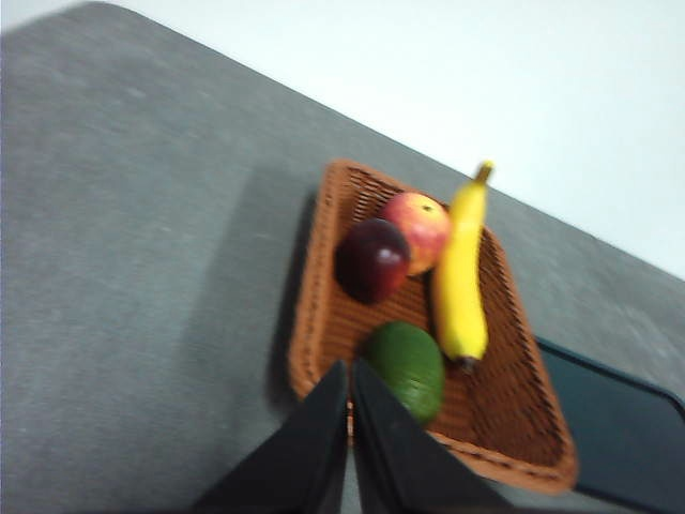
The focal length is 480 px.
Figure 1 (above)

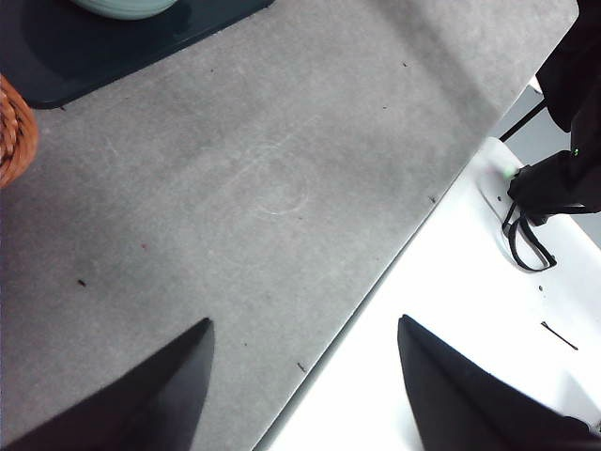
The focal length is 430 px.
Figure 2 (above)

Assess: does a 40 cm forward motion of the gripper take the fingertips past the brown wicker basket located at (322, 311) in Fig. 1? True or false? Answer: true
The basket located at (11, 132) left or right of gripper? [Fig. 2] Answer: left
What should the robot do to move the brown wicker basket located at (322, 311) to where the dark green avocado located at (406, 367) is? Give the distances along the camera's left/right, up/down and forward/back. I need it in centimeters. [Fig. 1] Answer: 5.2 cm right, then 3.4 cm down, then 0.4 cm back
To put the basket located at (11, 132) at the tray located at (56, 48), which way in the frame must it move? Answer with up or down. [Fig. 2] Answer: up
